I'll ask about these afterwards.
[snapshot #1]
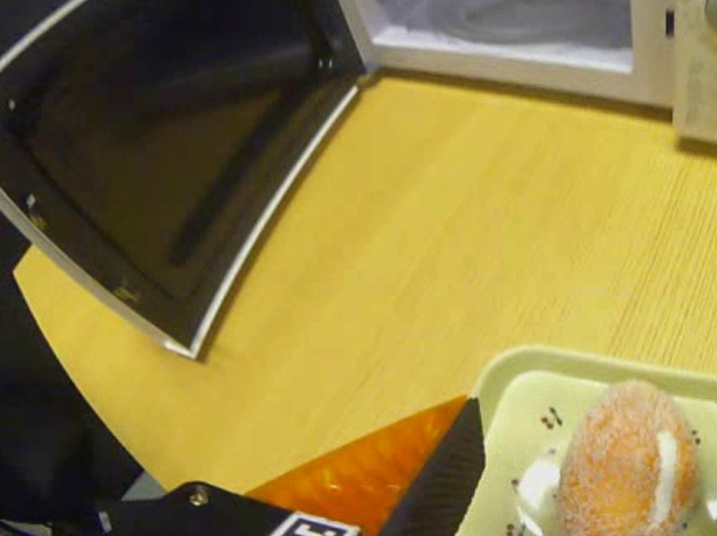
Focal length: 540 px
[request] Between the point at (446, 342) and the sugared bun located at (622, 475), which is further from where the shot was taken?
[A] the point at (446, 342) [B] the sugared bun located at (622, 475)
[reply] [A] the point at (446, 342)
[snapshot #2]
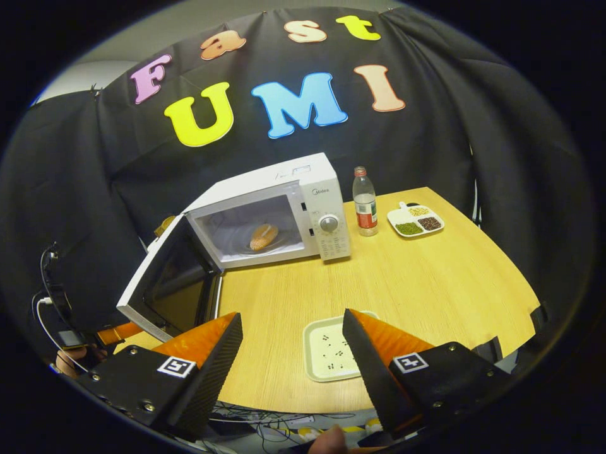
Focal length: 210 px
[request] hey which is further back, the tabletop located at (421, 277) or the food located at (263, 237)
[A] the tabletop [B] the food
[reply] [B] the food
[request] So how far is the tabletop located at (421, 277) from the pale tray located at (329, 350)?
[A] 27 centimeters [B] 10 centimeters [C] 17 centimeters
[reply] [A] 27 centimeters
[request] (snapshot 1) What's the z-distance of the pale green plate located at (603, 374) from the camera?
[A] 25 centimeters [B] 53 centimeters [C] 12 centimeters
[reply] [A] 25 centimeters
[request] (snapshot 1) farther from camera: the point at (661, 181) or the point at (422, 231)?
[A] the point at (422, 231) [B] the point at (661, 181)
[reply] [A] the point at (422, 231)
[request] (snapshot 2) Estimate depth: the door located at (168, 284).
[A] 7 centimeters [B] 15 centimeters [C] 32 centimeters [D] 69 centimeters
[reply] [C] 32 centimeters
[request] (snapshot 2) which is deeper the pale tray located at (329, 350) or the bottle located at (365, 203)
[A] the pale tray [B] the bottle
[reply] [B] the bottle
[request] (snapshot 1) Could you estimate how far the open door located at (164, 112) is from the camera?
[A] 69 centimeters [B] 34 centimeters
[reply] [B] 34 centimeters
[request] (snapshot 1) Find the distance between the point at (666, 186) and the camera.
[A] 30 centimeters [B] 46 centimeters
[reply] [A] 30 centimeters
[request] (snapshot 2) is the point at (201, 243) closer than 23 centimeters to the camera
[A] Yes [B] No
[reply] [B] No
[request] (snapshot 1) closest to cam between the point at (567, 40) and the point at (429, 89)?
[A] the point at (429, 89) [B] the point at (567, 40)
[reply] [B] the point at (567, 40)
